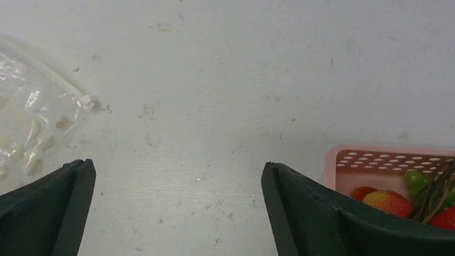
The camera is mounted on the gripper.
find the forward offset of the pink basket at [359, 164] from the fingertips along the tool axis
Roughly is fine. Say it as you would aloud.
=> Eleven centimetres
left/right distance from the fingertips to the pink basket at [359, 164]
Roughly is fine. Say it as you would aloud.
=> Twenty centimetres right
